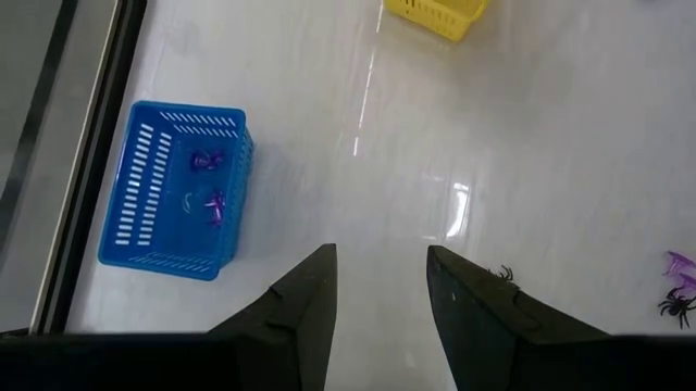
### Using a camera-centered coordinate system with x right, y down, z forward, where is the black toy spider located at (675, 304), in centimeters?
(28.5, 9.3, 30.6)

